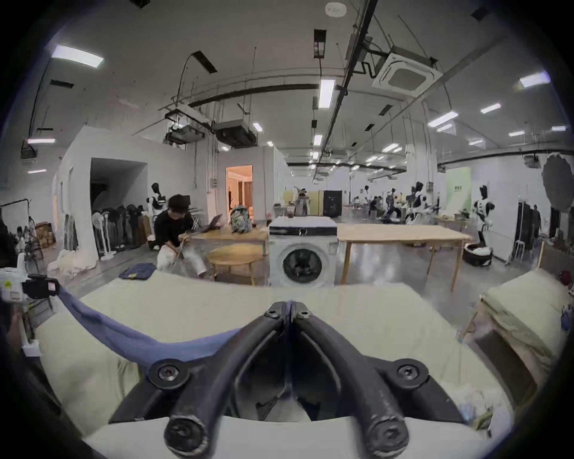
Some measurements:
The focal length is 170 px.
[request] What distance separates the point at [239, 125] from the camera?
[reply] around 4.504 m
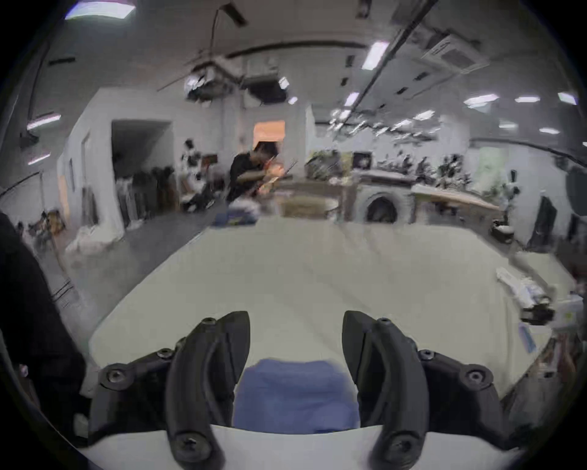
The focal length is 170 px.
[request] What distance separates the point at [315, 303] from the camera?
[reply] around 0.490 m
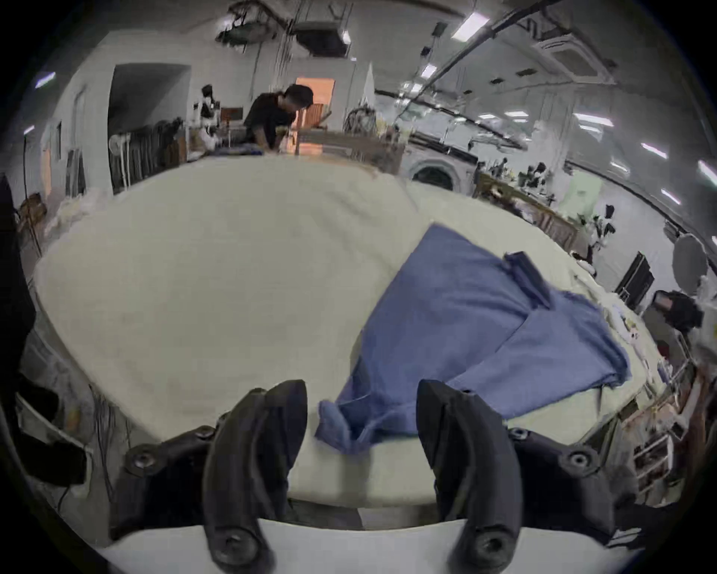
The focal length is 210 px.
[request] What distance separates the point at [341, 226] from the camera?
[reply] around 0.361 m
